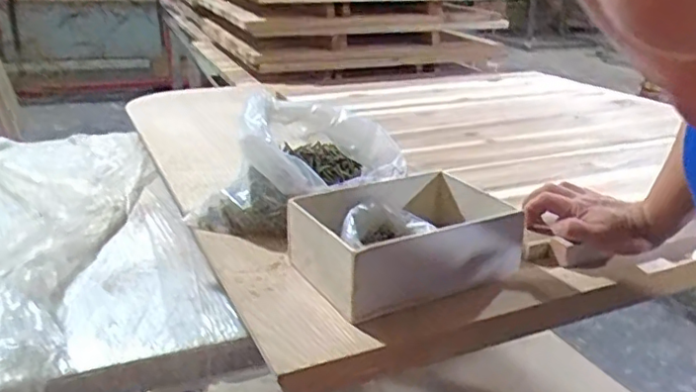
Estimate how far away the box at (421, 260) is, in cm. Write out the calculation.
Endpoints: (288, 259), (523, 215)
Actual span ≈ 24.0 cm
Span in pixels = √((523 - 288)² + (259 - 215)²) = 239 px
Focal length ≈ 620 px
Distance = focal length × actual span / span in pixels = 620 × 24.0 / 239 = 62.3 cm
